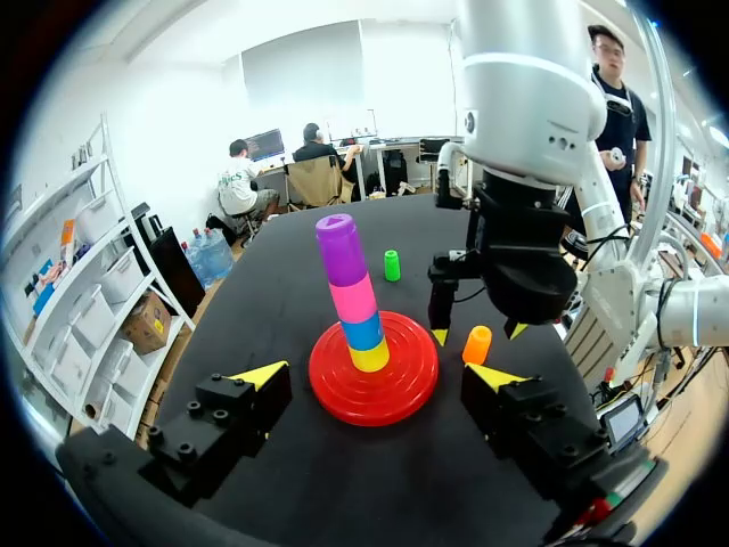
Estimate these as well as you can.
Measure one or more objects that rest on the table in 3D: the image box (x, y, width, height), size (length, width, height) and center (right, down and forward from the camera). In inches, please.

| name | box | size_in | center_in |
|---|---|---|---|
| orange plastic cylinder | [462, 326, 30, 39] | [1.2, 1.0, 2.1] | [5.5, 3.8, 10.7] |

